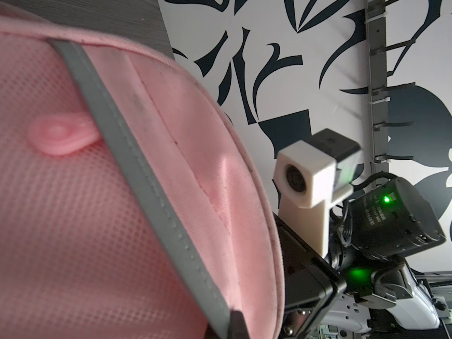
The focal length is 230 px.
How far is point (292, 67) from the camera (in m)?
0.565
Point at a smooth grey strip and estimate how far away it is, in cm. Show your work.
Location: (165, 222)
Edges: (64, 41), (227, 334)
Span in the image = √((227 - 64)² + (334 - 41)²) = 335 px
Physical span ≈ 10.8 cm
Depth = focal length × physical span / span in the image = 230 × 10.8 / 335 = 7.4 cm
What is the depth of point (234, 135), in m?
0.104
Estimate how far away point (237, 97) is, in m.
0.627
